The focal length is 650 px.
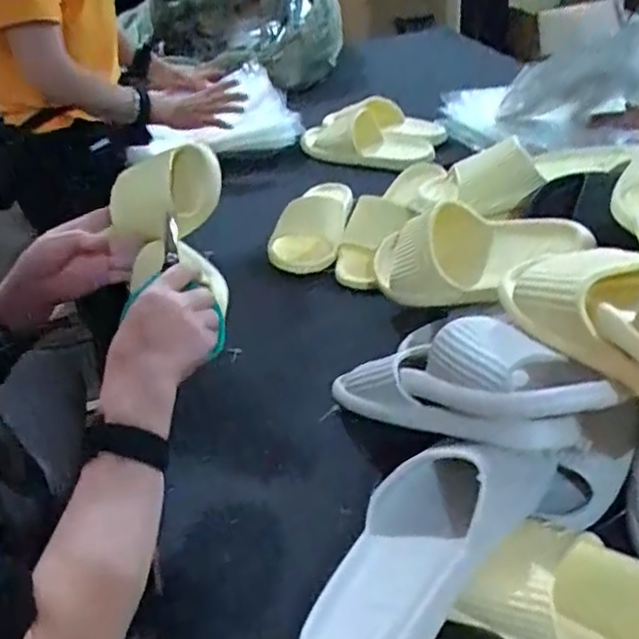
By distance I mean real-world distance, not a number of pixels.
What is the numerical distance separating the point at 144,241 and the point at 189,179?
8.4 cm

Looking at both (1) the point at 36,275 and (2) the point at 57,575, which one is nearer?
(2) the point at 57,575

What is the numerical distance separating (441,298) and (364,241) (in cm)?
22.7

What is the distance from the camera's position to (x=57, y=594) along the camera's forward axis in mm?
451

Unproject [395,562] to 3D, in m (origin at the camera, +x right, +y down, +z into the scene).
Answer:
(0.054, 0.173, 0.461)

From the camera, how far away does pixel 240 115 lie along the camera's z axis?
116.5 cm

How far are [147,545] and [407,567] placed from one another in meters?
0.190

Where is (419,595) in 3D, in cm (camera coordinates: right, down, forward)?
(6.5, 18.1, 42.4)

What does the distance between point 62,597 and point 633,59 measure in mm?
1236

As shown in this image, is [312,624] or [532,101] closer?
[312,624]

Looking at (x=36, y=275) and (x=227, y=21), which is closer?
(x=36, y=275)

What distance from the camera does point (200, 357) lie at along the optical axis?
559 millimetres

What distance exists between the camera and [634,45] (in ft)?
3.774

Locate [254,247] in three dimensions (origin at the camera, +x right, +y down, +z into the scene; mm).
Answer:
(-95, -105, 945)

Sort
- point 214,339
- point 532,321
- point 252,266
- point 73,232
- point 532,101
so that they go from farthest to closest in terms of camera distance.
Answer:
1. point 532,101
2. point 252,266
3. point 73,232
4. point 214,339
5. point 532,321

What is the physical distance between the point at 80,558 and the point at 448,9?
2250 millimetres

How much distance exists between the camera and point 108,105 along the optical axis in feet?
3.507

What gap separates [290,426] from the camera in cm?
67.6

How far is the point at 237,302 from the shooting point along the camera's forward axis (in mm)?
853

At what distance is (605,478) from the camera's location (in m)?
0.531

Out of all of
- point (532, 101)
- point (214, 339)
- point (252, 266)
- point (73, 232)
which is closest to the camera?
point (214, 339)

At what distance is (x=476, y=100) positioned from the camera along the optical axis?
1391mm

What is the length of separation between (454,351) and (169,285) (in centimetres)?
24.9
